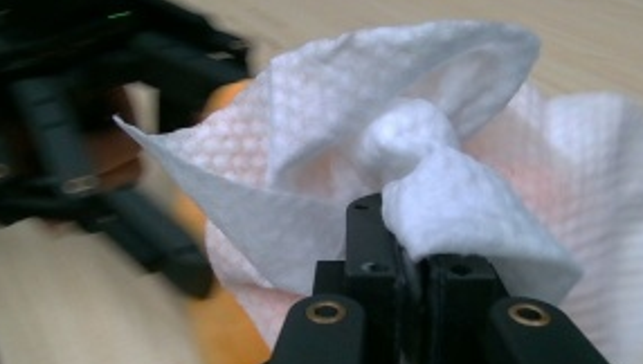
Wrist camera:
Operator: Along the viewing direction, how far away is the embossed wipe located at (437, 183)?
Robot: Roughly 3.3 in from the viewpoint.
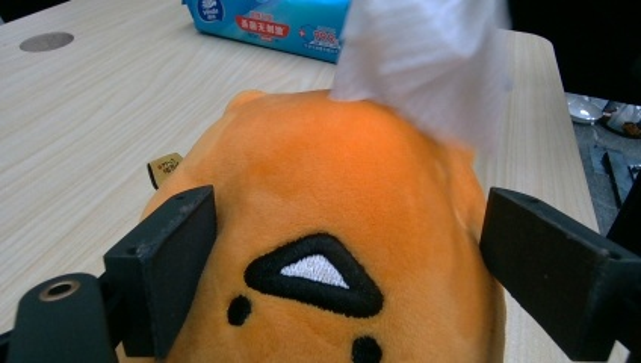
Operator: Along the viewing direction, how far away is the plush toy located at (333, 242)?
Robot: Roughly 3.1 in from the viewpoint.
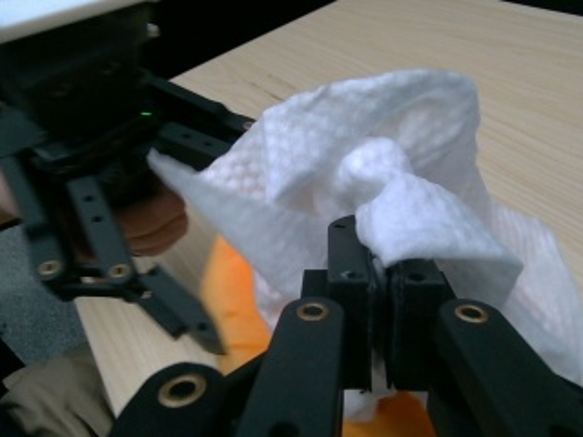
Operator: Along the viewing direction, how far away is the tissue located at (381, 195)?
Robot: Roughly 3.6 in from the viewpoint.
